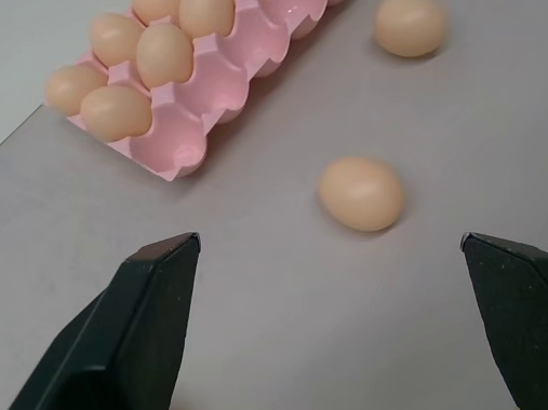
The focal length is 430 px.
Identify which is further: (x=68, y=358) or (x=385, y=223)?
(x=385, y=223)

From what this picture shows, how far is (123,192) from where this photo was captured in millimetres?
290

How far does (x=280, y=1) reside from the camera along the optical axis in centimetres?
31.2

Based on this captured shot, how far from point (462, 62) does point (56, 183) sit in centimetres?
29.1

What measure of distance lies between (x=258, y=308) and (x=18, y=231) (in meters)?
0.183

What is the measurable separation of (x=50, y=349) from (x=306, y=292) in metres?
0.173

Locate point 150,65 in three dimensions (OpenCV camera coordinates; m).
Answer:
(-0.080, -0.091, 0.283)

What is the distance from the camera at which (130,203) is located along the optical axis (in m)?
0.284

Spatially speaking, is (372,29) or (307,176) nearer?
(307,176)

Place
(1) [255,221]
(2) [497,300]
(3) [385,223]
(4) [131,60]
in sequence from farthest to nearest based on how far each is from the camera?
(4) [131,60] > (1) [255,221] > (3) [385,223] > (2) [497,300]

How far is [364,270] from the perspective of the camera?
0.226 meters

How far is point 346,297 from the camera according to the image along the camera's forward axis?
22.1cm

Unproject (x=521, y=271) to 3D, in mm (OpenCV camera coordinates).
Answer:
(46, 12, 77)

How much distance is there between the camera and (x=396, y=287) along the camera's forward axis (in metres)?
0.217

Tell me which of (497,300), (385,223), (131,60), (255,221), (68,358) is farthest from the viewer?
(131,60)

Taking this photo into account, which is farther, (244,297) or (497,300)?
(244,297)

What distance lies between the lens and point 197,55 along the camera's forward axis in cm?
28.5

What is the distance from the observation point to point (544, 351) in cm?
6.9

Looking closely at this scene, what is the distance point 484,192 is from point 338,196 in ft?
0.280

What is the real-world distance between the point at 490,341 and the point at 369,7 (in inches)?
11.71

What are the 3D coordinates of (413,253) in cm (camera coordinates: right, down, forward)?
(7.5, 2.6, 22.4)

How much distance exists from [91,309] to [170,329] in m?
0.016

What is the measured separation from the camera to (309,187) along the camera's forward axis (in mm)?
259
